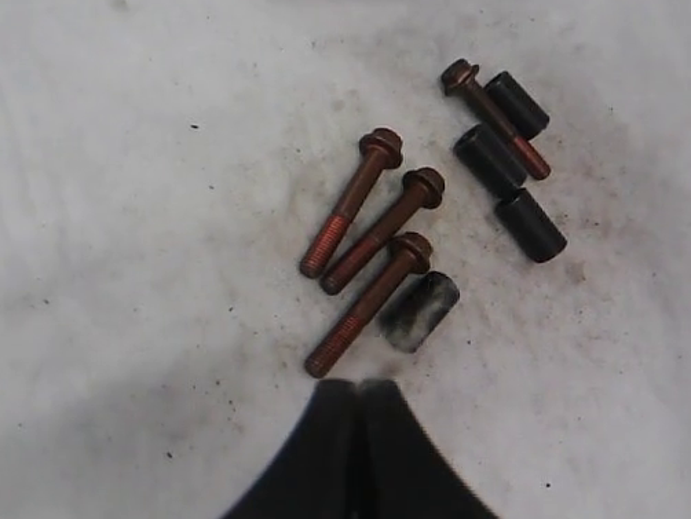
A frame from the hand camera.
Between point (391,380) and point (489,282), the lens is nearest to point (391,380).
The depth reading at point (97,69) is 25 cm.
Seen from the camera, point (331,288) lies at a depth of 27 cm.
